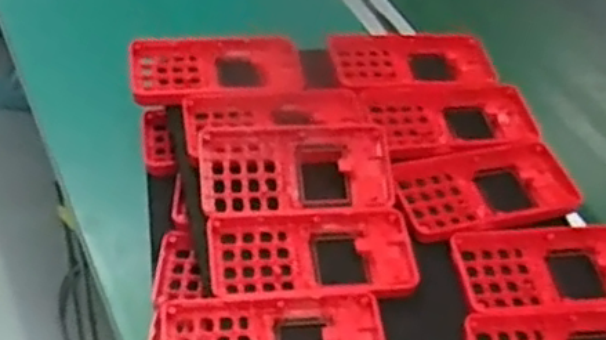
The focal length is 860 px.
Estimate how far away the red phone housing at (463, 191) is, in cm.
57.5
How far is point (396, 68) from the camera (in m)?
0.661
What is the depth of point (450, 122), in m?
0.610
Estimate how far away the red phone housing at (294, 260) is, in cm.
52.0
